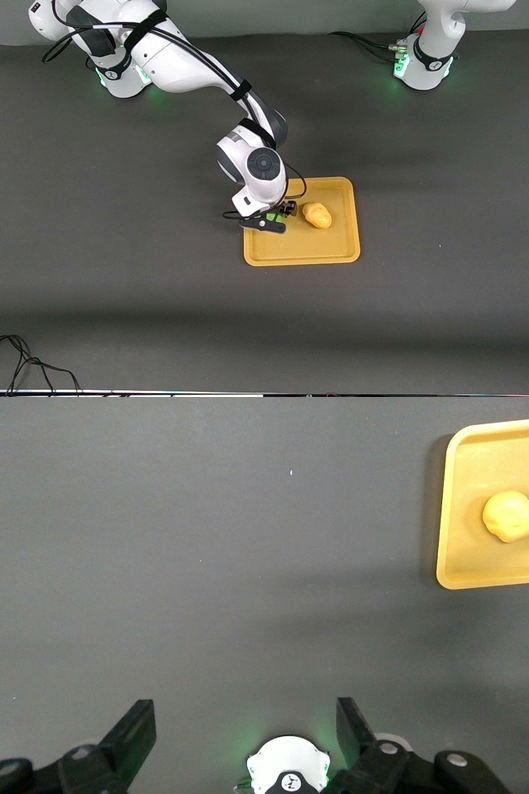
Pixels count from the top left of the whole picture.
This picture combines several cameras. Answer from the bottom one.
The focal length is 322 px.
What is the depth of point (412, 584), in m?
0.590
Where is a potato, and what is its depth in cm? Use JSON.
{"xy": [507, 516], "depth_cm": 50.4}
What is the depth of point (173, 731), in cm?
69.8
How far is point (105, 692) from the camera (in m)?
0.666
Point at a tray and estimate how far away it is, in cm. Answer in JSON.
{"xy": [450, 521], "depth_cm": 54.9}
